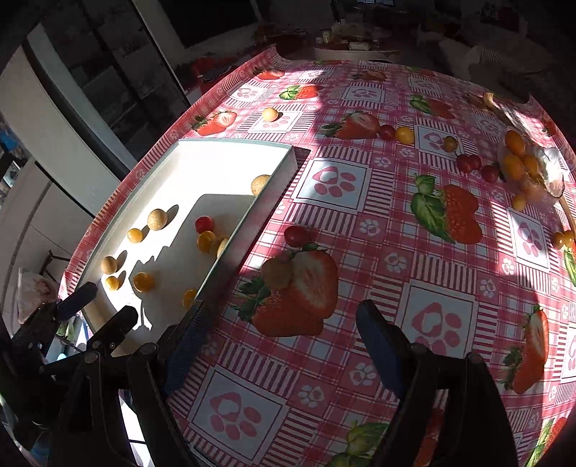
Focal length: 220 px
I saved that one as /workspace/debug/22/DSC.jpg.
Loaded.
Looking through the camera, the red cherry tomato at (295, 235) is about 187 millimetres away.
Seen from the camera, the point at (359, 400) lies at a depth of 124 millimetres.
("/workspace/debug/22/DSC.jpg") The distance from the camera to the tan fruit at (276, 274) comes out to 171 millimetres.
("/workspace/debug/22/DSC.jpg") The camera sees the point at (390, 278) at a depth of 162 millimetres.
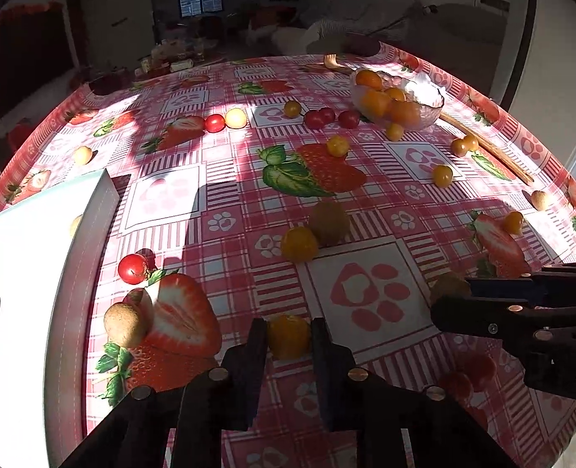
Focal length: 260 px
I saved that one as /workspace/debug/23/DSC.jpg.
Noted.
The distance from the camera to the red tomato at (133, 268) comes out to 131 millimetres.
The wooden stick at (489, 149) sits 262 millimetres from the camera.
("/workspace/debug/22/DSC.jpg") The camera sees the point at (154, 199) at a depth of 287 millimetres.
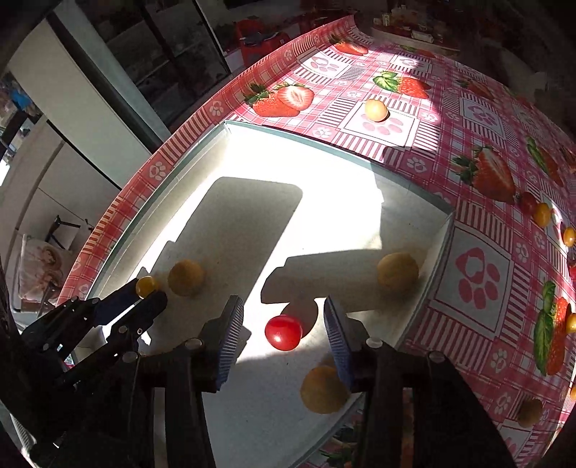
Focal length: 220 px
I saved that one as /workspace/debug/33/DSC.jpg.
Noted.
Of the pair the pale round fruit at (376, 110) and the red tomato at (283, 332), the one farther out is the pale round fruit.
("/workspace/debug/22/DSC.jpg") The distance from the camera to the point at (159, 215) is 235 millimetres.
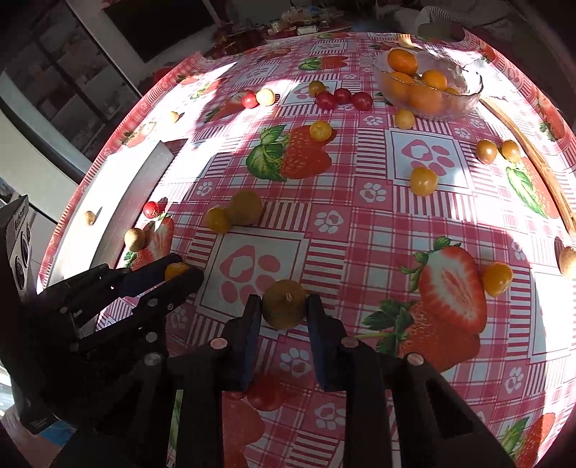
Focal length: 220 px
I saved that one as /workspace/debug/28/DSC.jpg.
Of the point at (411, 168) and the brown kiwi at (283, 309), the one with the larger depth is the point at (411, 168).
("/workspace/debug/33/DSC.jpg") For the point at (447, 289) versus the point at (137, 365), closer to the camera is the point at (137, 365).
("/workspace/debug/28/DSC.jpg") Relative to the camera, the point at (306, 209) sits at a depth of 158 millimetres.
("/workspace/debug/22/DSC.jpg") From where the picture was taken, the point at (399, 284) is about 158 millimetres away.
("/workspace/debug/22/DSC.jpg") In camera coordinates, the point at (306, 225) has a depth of 205 millimetres.
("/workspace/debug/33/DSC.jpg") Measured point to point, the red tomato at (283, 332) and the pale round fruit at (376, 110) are 214 millimetres apart.
